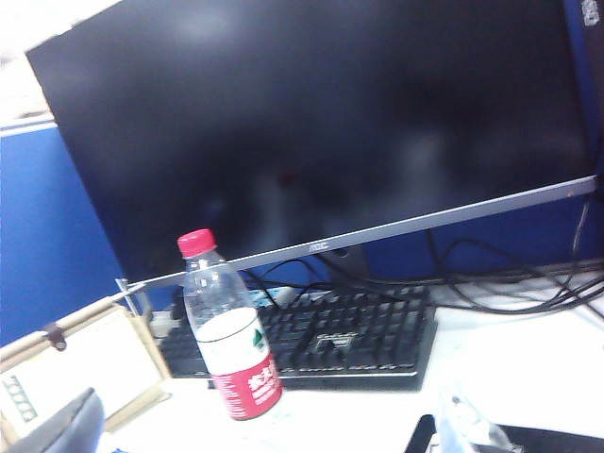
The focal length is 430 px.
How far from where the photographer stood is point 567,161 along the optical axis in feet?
1.455

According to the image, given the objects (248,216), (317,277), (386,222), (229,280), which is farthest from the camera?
(317,277)

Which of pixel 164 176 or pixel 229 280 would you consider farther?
pixel 164 176

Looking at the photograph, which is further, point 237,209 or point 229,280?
point 237,209

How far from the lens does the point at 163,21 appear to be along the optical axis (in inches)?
20.04

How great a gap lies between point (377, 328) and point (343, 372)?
0.208 feet

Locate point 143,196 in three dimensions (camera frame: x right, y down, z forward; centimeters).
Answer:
(-22.7, -3.9, 59.7)

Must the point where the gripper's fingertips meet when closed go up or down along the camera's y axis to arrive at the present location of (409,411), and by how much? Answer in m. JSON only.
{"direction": "down", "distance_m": 0.143}

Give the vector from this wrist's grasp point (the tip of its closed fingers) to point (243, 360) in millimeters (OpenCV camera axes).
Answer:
(-52, 94, 319)

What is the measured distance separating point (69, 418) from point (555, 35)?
486mm

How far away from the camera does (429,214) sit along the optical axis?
498 millimetres

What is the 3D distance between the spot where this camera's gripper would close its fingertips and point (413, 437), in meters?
0.343

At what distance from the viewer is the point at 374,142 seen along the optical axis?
1.604ft

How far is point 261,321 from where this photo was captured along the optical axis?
613 millimetres

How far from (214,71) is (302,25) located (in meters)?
0.119

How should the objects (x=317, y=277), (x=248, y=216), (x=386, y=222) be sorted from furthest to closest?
(x=317, y=277) → (x=248, y=216) → (x=386, y=222)

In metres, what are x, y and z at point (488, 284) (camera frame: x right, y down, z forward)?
(0.252, 0.083, 0.599)

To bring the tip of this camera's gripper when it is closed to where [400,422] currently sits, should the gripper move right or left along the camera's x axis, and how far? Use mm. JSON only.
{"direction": "right", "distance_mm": 97}

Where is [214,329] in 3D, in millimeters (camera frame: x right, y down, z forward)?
(-88, 99, 408)

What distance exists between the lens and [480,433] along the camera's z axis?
0.265ft

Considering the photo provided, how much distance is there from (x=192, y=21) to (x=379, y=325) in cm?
41.4

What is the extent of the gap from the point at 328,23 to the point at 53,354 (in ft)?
1.691

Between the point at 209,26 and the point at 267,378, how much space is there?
39.5 cm

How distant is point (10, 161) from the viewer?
759 millimetres

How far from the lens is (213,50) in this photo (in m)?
0.505

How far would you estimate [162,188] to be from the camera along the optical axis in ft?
1.916

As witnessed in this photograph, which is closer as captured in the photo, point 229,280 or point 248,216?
point 229,280
